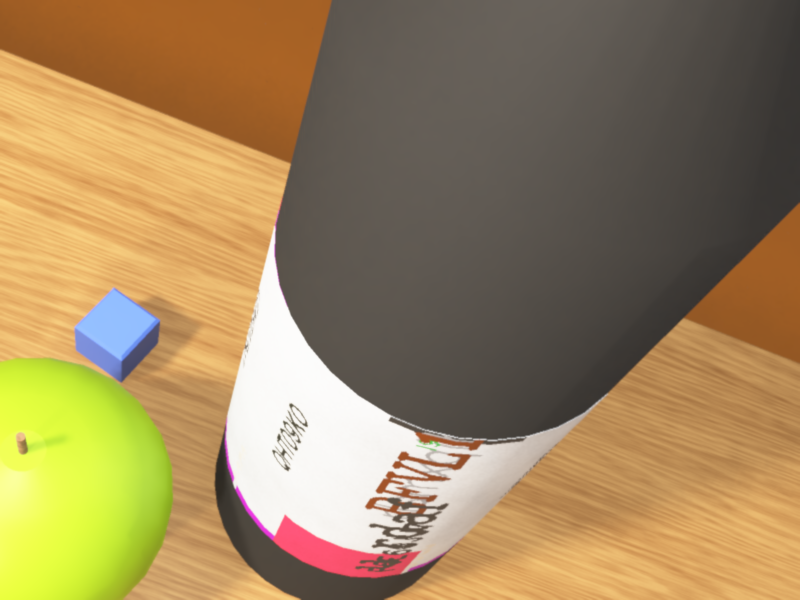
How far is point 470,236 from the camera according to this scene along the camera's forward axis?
0.162 m

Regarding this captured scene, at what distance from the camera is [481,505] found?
0.273m

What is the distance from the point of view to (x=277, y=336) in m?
0.237

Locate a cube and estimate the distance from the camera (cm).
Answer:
[117, 334], 35.8 cm

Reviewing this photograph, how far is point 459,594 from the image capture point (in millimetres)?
364

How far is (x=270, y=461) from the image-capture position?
0.915ft

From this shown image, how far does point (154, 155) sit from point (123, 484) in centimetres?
17.3

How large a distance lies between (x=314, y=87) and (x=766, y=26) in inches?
3.14

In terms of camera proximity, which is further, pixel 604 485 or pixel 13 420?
pixel 604 485

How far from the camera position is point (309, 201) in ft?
0.643

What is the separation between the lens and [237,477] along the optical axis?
1.033 ft

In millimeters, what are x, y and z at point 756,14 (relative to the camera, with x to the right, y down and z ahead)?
(47, -37, 138)

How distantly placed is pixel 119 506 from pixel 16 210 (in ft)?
0.512

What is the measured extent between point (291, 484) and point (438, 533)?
42mm

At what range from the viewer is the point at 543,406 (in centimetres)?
20.9

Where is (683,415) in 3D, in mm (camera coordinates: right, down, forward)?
(113, 46, 421)

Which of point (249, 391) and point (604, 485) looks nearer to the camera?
point (249, 391)

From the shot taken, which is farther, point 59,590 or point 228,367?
point 228,367
